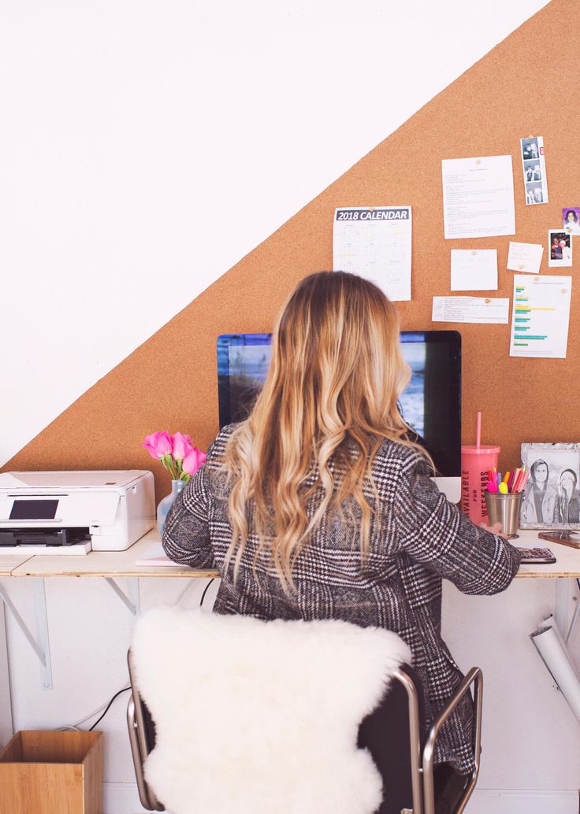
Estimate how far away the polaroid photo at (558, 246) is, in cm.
193.9
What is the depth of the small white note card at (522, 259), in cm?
194.9
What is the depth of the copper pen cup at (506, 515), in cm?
173.6
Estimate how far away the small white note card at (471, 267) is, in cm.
196.5
